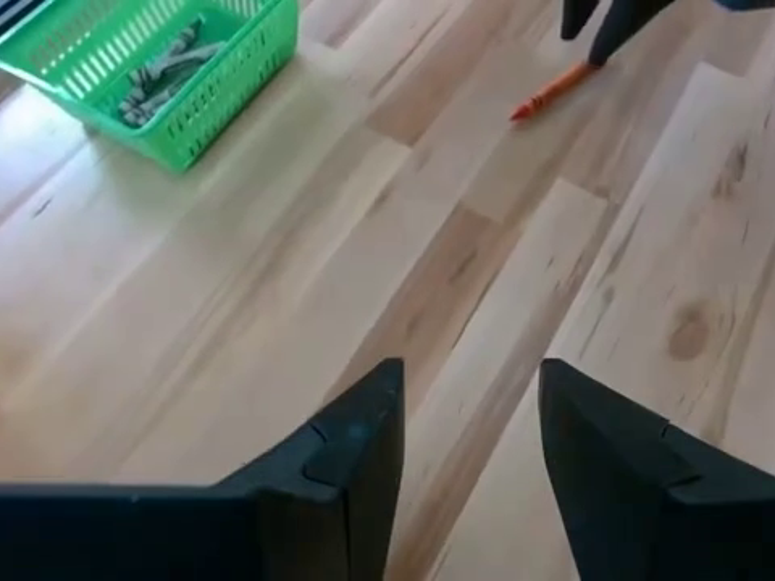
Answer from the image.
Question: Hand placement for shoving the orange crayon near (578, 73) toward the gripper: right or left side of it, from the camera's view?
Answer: Right

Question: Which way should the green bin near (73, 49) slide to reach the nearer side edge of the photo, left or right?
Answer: Left

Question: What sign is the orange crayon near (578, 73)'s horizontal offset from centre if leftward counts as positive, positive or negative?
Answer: Negative

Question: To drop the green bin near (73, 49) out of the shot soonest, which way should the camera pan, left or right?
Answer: Right

